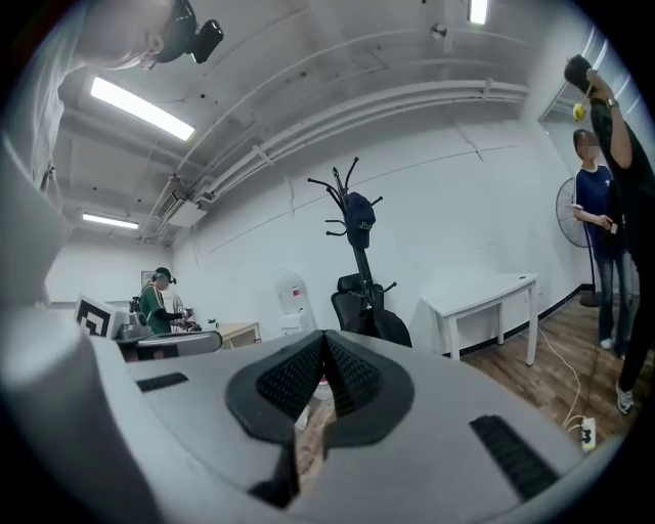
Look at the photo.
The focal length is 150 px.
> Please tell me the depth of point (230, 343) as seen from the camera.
2.24m
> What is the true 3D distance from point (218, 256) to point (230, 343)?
1.58m
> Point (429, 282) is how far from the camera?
1.37m
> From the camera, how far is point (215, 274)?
2.53m
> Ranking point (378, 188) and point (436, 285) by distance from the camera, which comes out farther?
point (378, 188)
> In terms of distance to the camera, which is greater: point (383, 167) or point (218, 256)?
point (218, 256)
